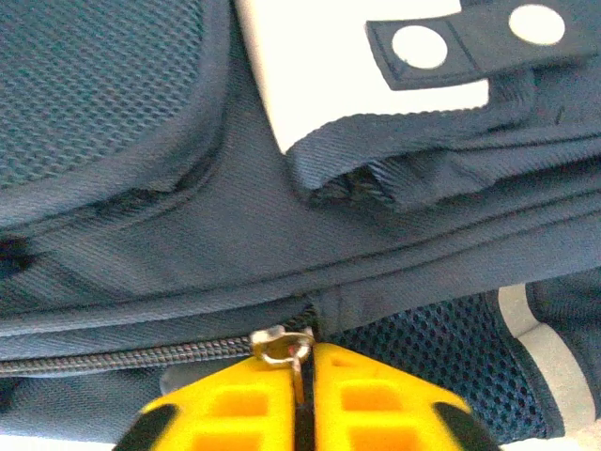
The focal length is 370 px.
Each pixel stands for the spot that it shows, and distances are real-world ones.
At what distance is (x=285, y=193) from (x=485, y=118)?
4.8cm

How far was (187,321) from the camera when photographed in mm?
91

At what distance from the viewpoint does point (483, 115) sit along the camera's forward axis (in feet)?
0.268

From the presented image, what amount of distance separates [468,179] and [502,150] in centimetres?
1.0

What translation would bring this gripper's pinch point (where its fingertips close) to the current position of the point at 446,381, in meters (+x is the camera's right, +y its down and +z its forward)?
(0.040, 0.009, 0.011)

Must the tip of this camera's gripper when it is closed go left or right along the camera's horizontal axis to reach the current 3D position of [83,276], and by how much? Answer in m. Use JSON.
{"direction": "left", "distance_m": 0.050}

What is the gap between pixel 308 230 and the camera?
8.9cm

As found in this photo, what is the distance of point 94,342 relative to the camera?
8.9 cm

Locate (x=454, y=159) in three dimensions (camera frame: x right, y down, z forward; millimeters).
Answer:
(34, -15, 82)

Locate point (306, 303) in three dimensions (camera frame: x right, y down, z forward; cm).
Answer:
(0.1, 1.9, 9.1)

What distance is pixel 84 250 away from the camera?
0.267 ft

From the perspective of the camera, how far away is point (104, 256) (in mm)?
81

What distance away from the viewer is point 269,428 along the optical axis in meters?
0.057

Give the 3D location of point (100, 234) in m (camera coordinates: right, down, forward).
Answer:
(-0.045, 0.002, 0.081)

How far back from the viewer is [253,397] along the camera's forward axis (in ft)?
0.228

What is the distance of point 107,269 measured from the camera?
0.268ft

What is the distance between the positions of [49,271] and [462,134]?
0.320 ft

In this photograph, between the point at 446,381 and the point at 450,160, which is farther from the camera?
the point at 446,381

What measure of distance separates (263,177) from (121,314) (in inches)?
1.79

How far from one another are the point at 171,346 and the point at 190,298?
0.016m

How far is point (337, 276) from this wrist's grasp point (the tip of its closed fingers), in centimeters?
2.5

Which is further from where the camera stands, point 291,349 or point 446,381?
point 446,381
